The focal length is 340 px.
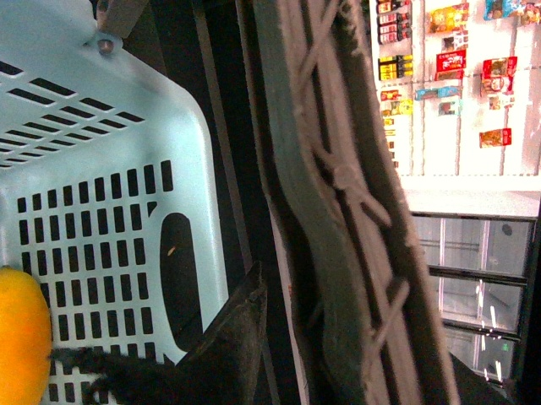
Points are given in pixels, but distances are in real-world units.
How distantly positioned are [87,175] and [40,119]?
0.227 ft

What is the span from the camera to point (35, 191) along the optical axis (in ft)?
0.883

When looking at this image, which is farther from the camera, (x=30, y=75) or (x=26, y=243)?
(x=26, y=243)

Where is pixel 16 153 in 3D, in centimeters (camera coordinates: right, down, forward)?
(-18.2, -3.9, 24.1)

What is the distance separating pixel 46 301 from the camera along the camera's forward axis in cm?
27.7

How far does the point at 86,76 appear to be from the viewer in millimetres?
168

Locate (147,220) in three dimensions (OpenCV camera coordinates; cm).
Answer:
(-9.4, 1.1, 26.0)

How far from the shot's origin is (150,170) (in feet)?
0.822

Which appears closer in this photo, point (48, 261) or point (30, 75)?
point (30, 75)

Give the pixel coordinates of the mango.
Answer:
[21,337]

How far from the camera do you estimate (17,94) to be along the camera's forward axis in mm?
170

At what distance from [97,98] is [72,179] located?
10.2cm

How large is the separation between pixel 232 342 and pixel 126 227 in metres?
0.218

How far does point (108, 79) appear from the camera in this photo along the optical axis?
17.6 cm

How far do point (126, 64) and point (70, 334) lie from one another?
0.226 meters

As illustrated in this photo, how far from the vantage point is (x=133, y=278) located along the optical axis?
0.269 meters

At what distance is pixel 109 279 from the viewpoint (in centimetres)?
27.1
